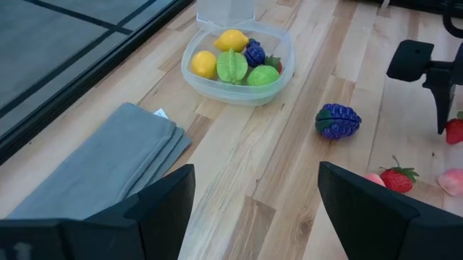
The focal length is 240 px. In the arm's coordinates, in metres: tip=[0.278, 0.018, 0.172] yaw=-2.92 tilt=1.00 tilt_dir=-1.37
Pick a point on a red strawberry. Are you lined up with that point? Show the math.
Red strawberry: pixel (398, 176)
Going straight down, the gripper lands at: (238, 251)
Gap right in the image ≈ 0.186 m
Gap up in the image ≈ 0.073 m
Image right, in the arm's axes = (cos(yaw), sin(yaw)) = (cos(-2.92), sin(-2.92)) = (-0.976, -0.220)
Image up, in the arm's axes = (-sin(yaw), cos(yaw)) = (0.220, -0.976)
Move = gap right × image right + gap up × image up = 0.186 × (-0.976, -0.220) + 0.073 × (0.220, -0.976) = (-0.165, -0.112) m
Target = tip + move = (0.278, 0.018) + (-0.165, -0.112) = (0.113, -0.094) m
Distance to move = √((-0.165)² + (-0.112)²) = 0.199 m
Lined up (within 0.02 m)? 0.199 ≥ 0.02, so no
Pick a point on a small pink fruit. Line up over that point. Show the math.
Small pink fruit: pixel (451, 179)
Going straight down, the gripper lands at: (238, 251)
Gap right in the image ≈ 0.251 m
Gap up in the image ≈ 0.073 m
Image right, in the arm's axes = (cos(yaw), sin(yaw)) = (cos(-2.92), sin(-2.92)) = (-0.976, -0.220)
Image up, in the arm's axes = (-sin(yaw), cos(yaw)) = (0.220, -0.976)
Move = gap right × image right + gap up × image up = 0.251 × (-0.976, -0.220) + 0.073 × (0.220, -0.976) = (-0.229, -0.126) m
Target = tip + move = (0.278, 0.018) + (-0.229, -0.126) = (0.049, -0.108) m
Distance to move = √((-0.229)² + (-0.126)²) = 0.261 m
Lined up before moving (within 0.02 m)? 0.261 ≥ 0.02, so no
